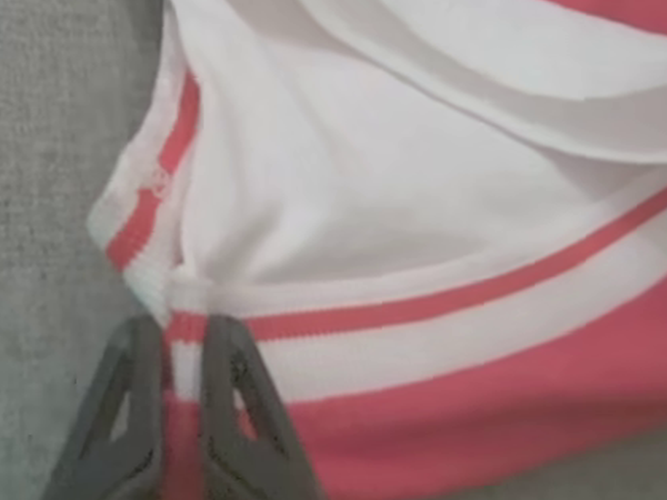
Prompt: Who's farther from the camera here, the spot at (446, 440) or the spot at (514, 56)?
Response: spot at (514, 56)

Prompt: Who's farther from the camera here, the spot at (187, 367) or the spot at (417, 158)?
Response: spot at (417, 158)

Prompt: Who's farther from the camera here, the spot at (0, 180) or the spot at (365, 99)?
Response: spot at (365, 99)

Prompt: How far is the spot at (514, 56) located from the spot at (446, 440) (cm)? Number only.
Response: 7.2

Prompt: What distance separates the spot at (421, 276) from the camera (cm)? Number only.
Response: 13.3

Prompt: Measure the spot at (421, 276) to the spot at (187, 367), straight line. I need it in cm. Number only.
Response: 4.9

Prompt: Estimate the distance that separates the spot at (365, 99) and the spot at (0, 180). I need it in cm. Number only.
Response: 6.5

